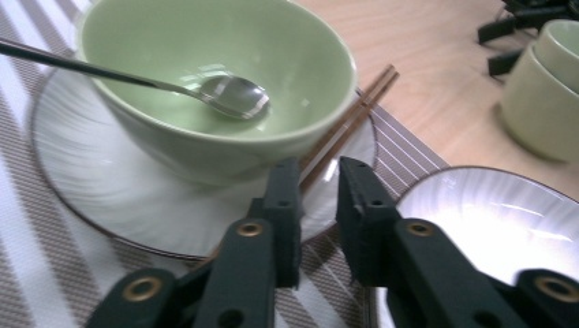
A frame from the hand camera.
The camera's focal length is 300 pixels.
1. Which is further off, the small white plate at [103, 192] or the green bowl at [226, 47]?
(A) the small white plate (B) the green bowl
B
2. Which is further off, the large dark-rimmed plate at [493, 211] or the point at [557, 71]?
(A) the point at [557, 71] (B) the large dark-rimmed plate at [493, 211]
A
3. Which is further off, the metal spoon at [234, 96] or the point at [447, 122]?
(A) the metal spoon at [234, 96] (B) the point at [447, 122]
B
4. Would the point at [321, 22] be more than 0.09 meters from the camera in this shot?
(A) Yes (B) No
A
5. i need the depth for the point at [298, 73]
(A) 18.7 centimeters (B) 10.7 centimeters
A
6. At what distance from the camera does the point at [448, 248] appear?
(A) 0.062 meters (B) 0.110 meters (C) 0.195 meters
A
